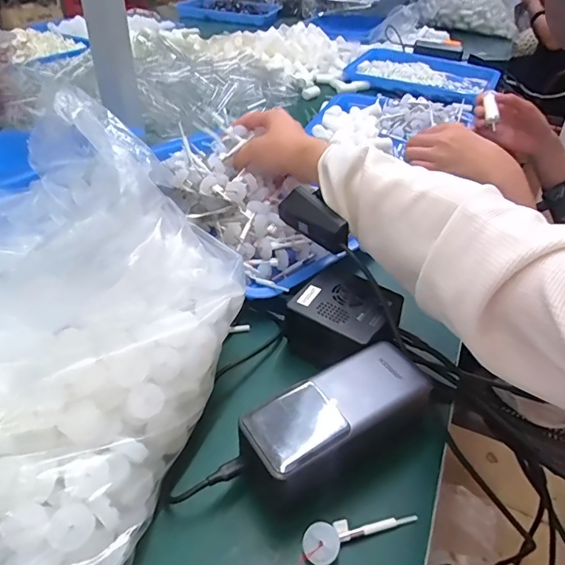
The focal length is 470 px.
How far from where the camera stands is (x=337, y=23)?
1569 mm

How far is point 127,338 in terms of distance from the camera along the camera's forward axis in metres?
0.30

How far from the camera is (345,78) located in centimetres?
102.8

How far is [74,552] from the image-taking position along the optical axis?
24.2 centimetres

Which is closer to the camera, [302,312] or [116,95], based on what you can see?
[302,312]

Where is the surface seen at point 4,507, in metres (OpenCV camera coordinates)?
(-0.136, 0.110, 0.241)

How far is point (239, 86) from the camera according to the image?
818 mm

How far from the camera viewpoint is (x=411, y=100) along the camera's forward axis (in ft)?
2.63

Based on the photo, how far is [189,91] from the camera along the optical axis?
0.78 metres

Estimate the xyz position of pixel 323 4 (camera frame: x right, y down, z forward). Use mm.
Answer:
(145, -973, 1605)

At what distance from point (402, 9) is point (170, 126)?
0.89 metres

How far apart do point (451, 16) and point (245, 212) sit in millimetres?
1561

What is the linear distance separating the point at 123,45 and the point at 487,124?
1.716 feet

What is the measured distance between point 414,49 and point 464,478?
3.434 feet

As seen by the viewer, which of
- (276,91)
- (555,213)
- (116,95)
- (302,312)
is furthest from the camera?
(276,91)

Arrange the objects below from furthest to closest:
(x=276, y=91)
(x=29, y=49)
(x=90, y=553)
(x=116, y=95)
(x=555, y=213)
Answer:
(x=29, y=49), (x=276, y=91), (x=555, y=213), (x=116, y=95), (x=90, y=553)

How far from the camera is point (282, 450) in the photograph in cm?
27.6

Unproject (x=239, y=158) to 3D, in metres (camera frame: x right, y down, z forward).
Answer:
(-0.046, -0.134, 0.505)

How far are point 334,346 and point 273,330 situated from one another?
82 mm

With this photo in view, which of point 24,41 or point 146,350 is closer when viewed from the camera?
point 146,350

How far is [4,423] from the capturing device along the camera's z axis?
255 mm

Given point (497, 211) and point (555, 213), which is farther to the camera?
point (555, 213)

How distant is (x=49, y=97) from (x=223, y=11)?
3.373ft
